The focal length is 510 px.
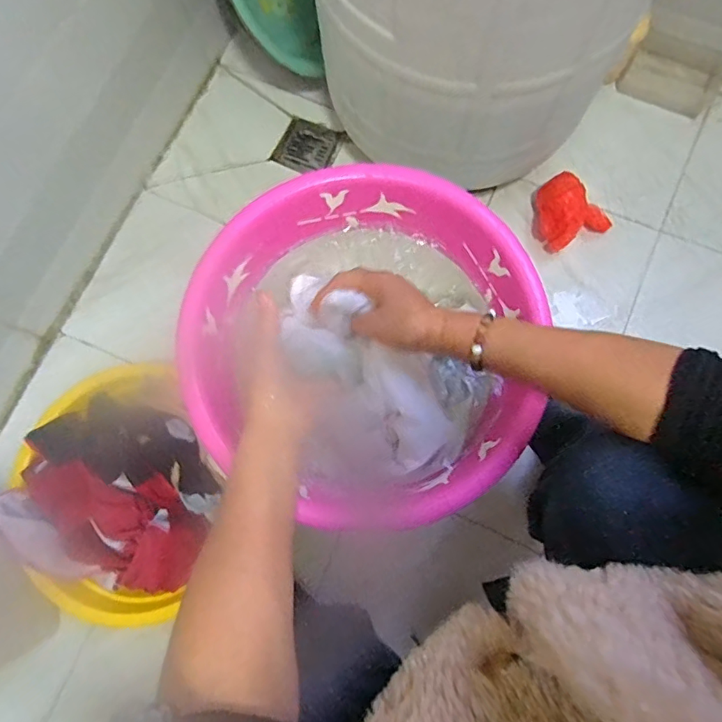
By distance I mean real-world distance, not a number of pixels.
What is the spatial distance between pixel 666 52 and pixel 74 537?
1.269 meters

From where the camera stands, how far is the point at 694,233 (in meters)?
0.886

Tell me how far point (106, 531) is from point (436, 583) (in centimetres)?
50.2

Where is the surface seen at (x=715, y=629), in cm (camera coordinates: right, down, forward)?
(16.5, 12.5, 23.6)

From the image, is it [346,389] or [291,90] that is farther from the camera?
[291,90]

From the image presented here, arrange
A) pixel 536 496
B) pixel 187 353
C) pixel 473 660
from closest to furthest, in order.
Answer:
pixel 473 660 → pixel 536 496 → pixel 187 353

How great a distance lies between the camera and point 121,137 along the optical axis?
0.854 meters

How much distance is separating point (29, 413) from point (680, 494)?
930 millimetres

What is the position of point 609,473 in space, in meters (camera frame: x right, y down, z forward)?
(0.191, 0.087, 0.391)

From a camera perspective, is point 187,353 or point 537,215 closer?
point 187,353

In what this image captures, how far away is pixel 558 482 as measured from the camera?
0.422m

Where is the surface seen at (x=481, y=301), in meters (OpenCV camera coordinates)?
(0.134, -0.067, 0.566)

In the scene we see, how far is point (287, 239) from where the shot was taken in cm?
55.9

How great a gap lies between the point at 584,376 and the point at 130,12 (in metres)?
0.834

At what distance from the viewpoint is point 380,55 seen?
60.9cm

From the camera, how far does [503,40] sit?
1.773ft

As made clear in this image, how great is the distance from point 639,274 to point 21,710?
122.7 centimetres

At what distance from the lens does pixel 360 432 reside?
0.515 metres

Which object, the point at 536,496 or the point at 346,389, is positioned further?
the point at 346,389

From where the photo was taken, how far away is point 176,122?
0.949 m

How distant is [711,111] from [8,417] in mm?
1361

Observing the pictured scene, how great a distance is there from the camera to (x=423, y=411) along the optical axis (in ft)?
1.579

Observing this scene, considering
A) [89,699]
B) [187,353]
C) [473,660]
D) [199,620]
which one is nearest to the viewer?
[473,660]
